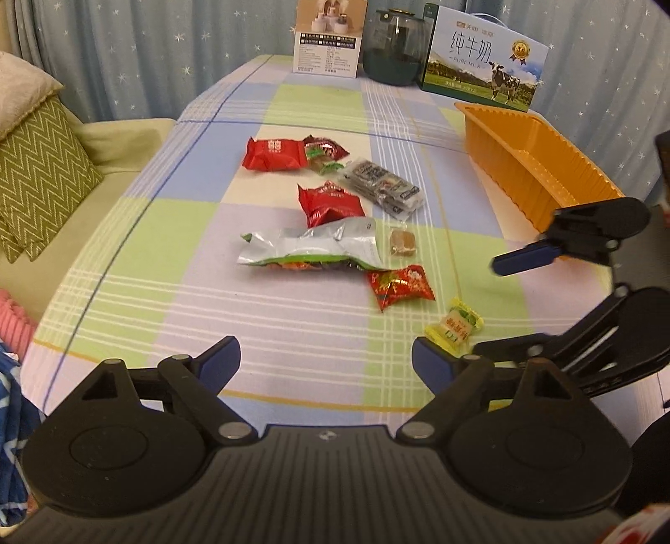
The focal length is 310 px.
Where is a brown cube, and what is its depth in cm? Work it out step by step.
Pixel: (403, 242)
Endpoints: (402, 229), (402, 256)
Span in pixels = 256 − 229 = 27 px
Actual span ≈ 2.4 cm
Distance from the camera = focal length × actual span / span in pixels = 310 × 2.4 / 27 = 27.6 cm
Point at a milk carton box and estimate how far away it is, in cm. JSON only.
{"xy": [485, 62], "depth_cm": 49.6}
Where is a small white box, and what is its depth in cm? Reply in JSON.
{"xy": [329, 37], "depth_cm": 49.8}
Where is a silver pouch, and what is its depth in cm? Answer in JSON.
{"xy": [310, 247], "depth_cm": 22.9}
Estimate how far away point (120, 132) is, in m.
0.746
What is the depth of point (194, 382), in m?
0.078
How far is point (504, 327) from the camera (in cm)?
22.5
